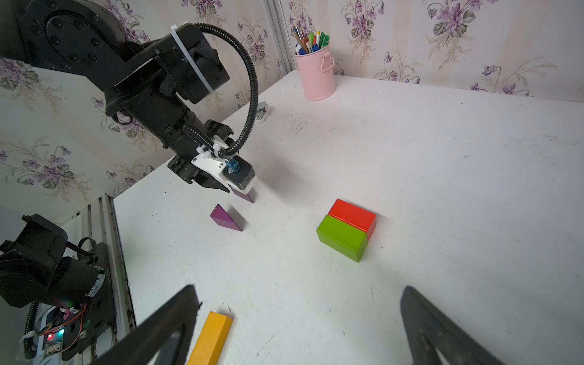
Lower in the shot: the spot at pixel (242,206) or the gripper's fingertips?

In the shot, the gripper's fingertips appear lower than the spot at pixel (242,206).

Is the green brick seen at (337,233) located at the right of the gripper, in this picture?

Yes

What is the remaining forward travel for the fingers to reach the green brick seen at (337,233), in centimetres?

Looking down the gripper's axis, the fingertips are behind the green brick seen at (337,233) by 15.2 cm.

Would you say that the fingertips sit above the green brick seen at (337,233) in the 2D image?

No.

